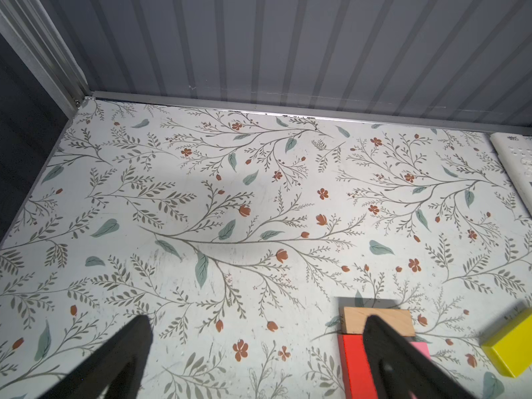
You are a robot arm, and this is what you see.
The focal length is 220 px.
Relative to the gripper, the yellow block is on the right.
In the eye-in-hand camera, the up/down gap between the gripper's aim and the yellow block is 0.153 meters down.
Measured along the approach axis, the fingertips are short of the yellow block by 0.082 meters.
